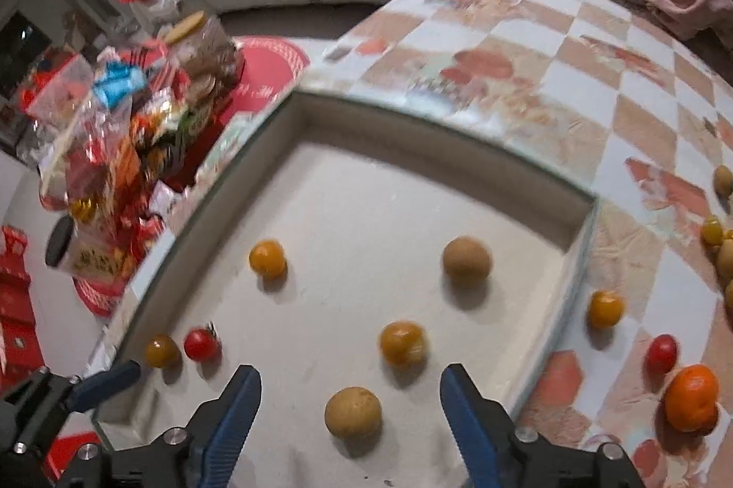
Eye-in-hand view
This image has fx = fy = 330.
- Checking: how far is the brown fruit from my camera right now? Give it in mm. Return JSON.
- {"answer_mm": 138}
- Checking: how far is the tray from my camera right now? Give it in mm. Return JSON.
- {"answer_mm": 137}
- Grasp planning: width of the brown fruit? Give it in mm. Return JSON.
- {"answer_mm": 27}
